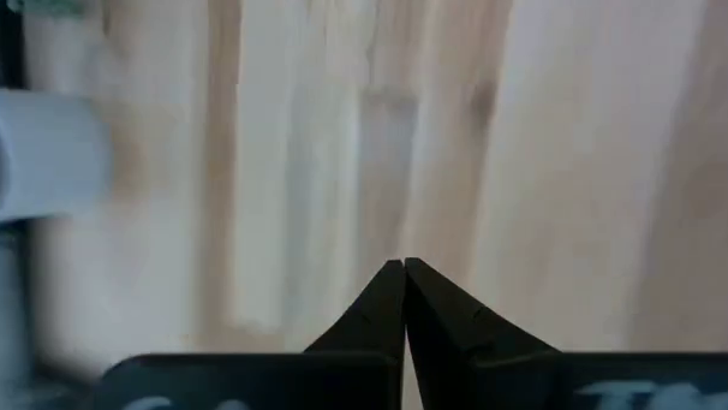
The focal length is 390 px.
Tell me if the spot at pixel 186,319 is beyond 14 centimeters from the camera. yes
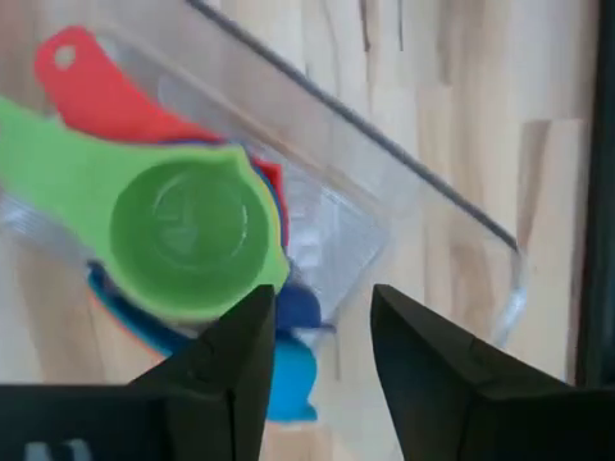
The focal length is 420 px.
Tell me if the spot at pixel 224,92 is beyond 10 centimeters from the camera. yes
